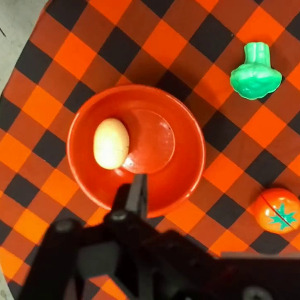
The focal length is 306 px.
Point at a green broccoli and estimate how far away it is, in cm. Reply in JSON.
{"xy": [256, 76], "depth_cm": 32.2}
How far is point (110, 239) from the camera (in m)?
0.111
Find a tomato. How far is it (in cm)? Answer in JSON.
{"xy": [279, 210], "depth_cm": 36.8}
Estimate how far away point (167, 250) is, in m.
0.091
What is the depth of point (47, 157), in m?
0.417
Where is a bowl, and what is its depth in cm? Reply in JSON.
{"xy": [176, 146], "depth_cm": 39.6}
